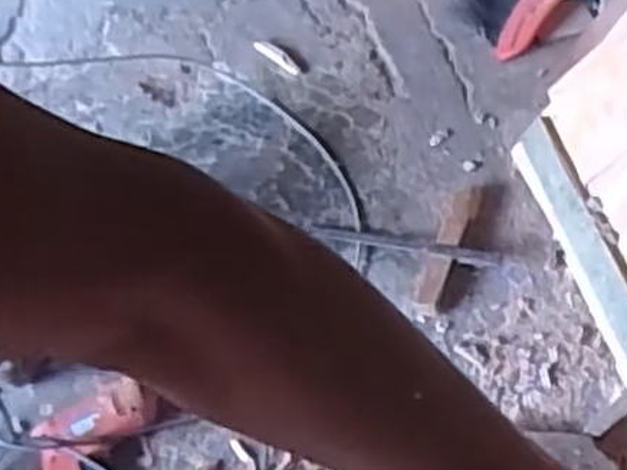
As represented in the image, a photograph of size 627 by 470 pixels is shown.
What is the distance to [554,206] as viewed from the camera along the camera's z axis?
4.717 feet

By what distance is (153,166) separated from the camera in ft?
1.176

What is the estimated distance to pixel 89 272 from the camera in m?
0.336

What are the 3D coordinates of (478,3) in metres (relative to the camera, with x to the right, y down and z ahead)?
(0.311, -0.432, 1.783)

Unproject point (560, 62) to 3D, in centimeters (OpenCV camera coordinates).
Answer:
(44.8, -31.4, 170.2)

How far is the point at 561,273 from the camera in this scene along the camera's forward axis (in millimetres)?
1438

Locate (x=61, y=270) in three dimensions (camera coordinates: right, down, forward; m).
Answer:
(-0.076, 0.012, 0.330)

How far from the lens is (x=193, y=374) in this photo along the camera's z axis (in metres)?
0.364

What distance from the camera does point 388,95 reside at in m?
1.701

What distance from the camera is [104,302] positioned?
33.7 centimetres

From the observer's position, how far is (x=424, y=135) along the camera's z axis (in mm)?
1643

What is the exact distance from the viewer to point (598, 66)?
1437mm
